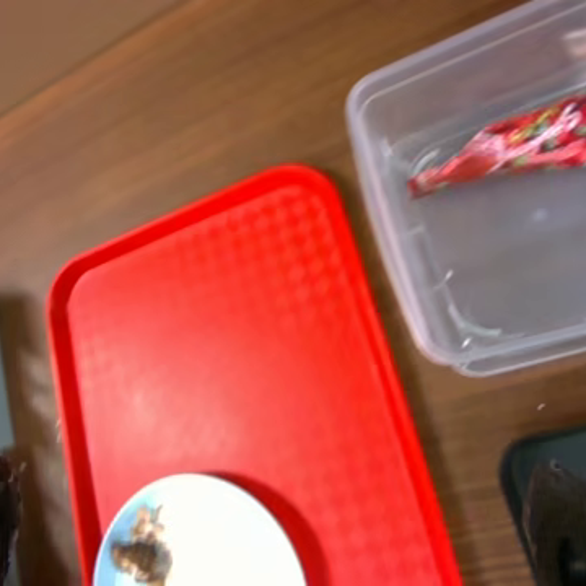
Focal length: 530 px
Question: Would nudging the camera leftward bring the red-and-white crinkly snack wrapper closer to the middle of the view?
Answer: no

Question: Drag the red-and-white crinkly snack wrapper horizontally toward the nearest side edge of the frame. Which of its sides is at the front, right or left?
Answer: right

